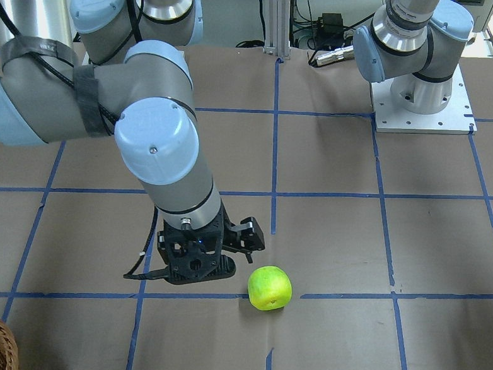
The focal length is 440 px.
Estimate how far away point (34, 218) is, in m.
0.911
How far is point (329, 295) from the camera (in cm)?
86.0
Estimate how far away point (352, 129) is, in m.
1.082
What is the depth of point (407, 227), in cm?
94.4
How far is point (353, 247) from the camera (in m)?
0.912
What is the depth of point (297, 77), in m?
1.154
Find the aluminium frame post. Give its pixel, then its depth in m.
(276, 12), 1.088 m
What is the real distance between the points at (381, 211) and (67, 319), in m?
0.656
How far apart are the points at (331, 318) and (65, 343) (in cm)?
48.5
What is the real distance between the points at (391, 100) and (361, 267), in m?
0.469
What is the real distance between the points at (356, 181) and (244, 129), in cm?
30.0
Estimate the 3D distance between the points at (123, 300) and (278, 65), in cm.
71.1
